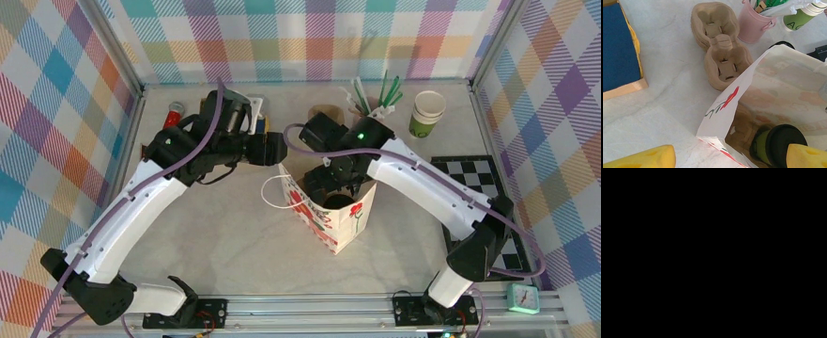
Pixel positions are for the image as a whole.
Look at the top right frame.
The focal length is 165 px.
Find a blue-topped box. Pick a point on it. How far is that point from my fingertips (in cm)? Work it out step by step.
Where the fingertips would meet: pixel (730, 153), depth ≈ 9.3 cm
Blue-topped box: pixel (614, 52), depth ≈ 34.8 cm
Forward = object depth - fingertip depth = 34.8 - 9.3 = 25.5 cm
Right of the fingertips ≈ -24.6 cm
Down from the fingertips ≈ -11.6 cm
Total distance = √(forward² + right² + down²) = √(25.5² + (-24.6)² + (-11.6)²) = 37.3 cm
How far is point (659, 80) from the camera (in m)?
0.392
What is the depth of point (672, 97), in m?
0.390
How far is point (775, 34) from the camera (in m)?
0.541
